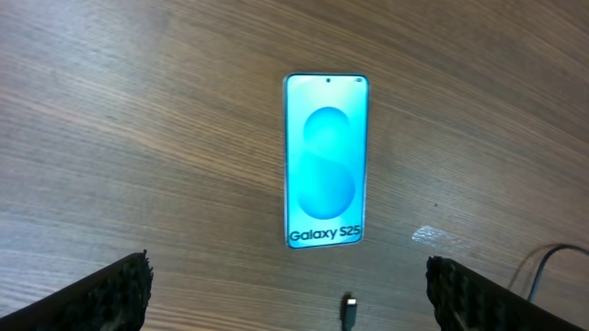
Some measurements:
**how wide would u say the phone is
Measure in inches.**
2.7

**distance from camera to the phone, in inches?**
9.3

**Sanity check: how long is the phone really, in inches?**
5.7

